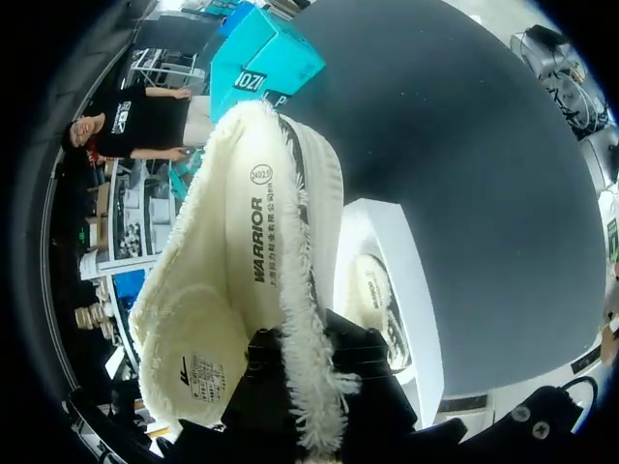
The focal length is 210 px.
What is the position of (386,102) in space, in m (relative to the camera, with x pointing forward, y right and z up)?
(0.332, 0.155, 0.257)

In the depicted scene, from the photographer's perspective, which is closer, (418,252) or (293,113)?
(418,252)

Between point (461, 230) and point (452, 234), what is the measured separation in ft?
0.06

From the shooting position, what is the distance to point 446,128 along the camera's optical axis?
0.26 m

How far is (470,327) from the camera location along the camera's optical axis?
0.23 meters

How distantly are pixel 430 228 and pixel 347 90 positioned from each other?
0.36m

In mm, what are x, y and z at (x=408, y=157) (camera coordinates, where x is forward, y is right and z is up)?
(314, 175, 130)

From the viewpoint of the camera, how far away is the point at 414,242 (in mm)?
309

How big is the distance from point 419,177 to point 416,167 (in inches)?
0.71

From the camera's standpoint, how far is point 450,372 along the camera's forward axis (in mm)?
231

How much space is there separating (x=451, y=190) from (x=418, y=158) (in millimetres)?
82

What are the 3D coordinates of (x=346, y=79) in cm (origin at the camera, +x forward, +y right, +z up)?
(39.4, 9.2, 36.9)

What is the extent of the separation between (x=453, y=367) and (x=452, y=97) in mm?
476

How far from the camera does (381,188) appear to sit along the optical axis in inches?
14.03

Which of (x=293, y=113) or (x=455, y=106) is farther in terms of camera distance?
(x=293, y=113)

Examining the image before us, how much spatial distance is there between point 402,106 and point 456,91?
0.12m

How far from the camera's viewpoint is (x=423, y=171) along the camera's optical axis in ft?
0.97

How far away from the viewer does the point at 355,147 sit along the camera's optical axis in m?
0.39

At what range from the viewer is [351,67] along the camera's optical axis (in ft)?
1.24

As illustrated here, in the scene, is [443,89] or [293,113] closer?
[443,89]

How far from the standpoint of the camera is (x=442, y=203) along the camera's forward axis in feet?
0.91
